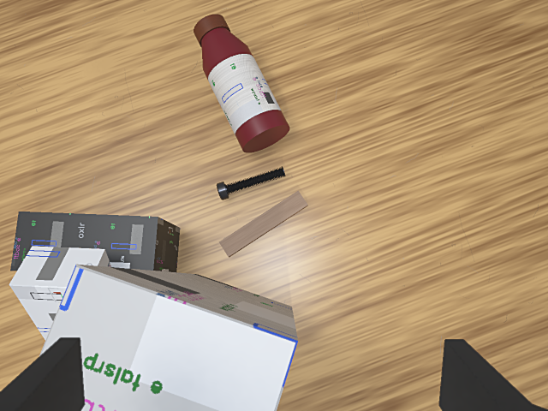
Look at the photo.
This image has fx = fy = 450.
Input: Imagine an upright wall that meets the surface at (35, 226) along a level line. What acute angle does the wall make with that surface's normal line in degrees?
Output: 0
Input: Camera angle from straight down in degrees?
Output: 10
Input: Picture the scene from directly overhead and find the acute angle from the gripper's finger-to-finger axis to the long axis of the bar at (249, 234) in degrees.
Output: 34
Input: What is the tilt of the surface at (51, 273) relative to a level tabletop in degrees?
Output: 38
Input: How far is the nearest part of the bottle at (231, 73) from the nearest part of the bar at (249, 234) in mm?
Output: 49
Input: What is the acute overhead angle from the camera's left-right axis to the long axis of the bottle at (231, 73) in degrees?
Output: 64
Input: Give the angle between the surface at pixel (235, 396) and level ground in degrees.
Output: 0
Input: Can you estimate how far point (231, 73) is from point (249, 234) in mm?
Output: 134
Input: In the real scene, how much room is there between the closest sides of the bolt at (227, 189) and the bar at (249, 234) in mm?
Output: 16
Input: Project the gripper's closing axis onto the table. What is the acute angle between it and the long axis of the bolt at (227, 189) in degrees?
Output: 18
